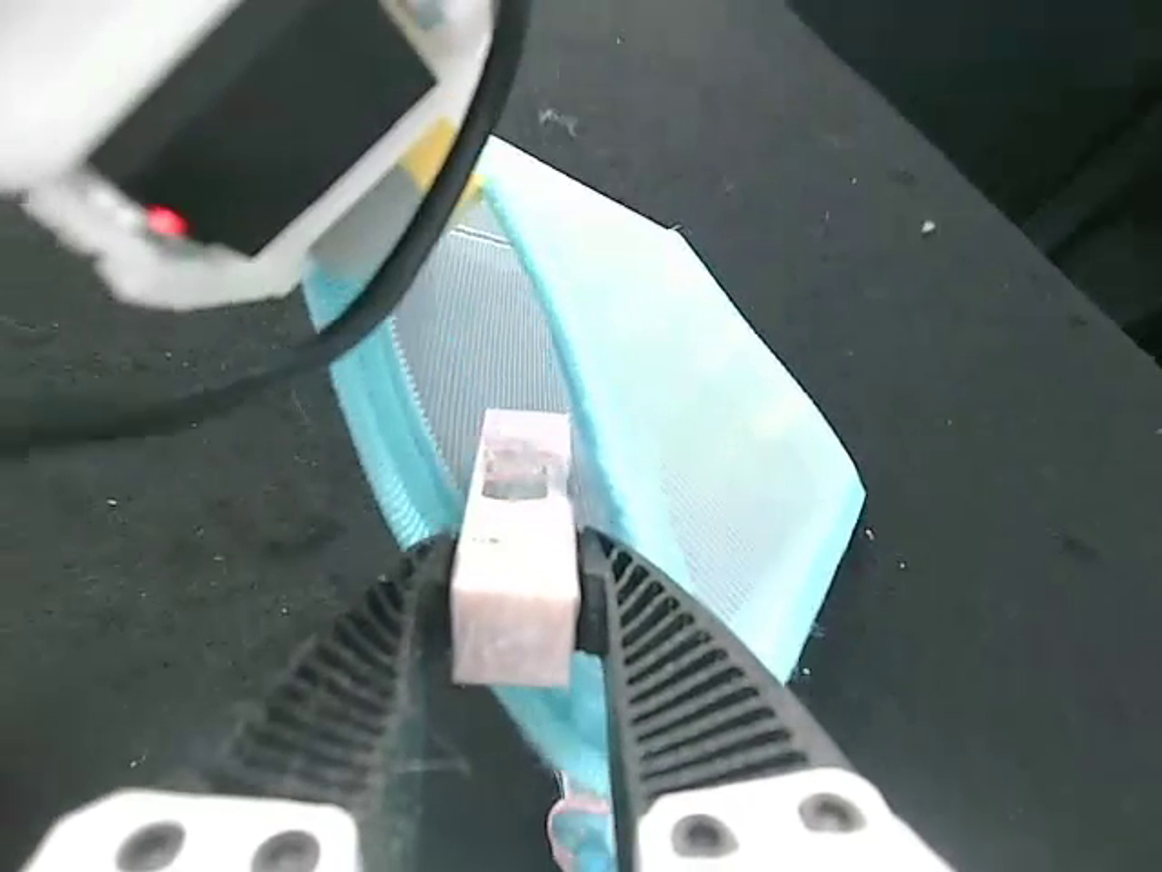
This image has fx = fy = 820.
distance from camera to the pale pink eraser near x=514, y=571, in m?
That's 0.120 metres.
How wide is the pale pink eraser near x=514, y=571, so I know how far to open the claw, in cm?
1.8 centimetres
